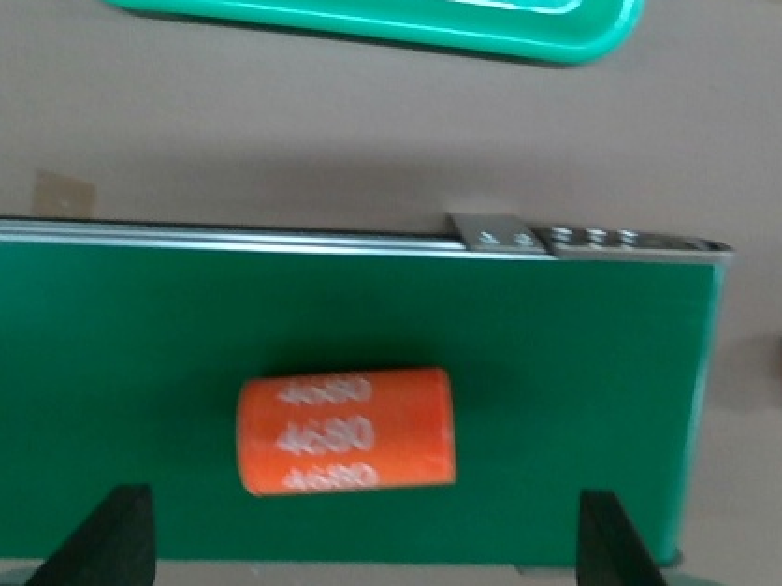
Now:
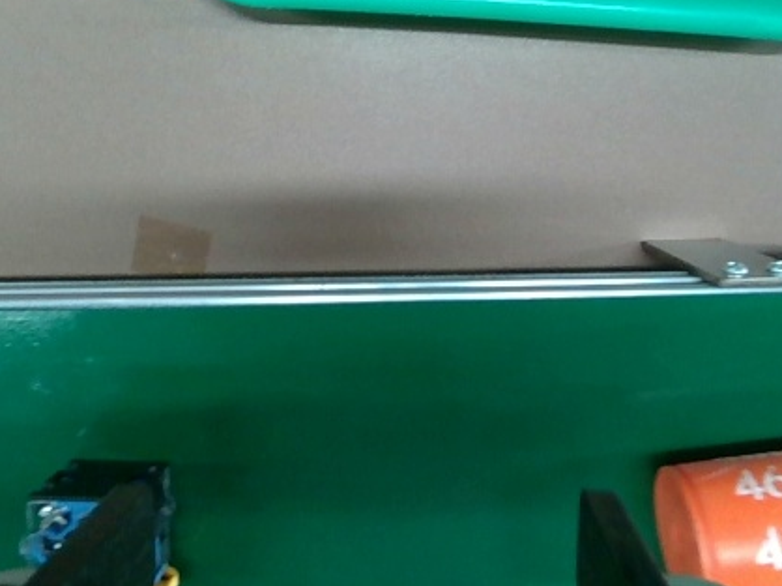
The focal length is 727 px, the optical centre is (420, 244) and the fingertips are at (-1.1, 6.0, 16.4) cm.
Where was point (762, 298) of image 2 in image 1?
[498, 262]
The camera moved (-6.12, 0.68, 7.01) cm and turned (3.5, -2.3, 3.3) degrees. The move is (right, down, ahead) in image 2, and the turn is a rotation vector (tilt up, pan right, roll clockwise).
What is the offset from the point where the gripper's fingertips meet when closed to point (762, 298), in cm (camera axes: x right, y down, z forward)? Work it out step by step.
In image 1: (498, 262)
Lens distortion: small
Corrected for the turn = (498, 262) rotated by (-3.5, 2.3, -3.3) degrees = (530, 301)
Disparity in x = 530 - 762 = -232 px
Pixels from centre = 530 - 420 = 110 px
Depth = (focal length * move right - pixels from centre * move ahead) / disparity = (727 * (-6.12) - 110 * 7.01) / (-232) = (-4449.24 - 771.1) / (-232) = -5220.34 / (-232) = 22.5 cm
Right of the camera = (x - centre x) * depth / focal length = (762 - 420) * 22.5 / 727 = 10.6 cm
Down from the camera = (y - centre y) * depth / focal length = (298 - 244) * 22.5 / 727 = 1.7 cm
From the fingertips = (right, down, depth) - fingertips = (10.6, 1.7, 22.5) - (-1.1, 6.0, 16.4) = (11.7, -4.3, 6.1) cm
Between the fingers? no
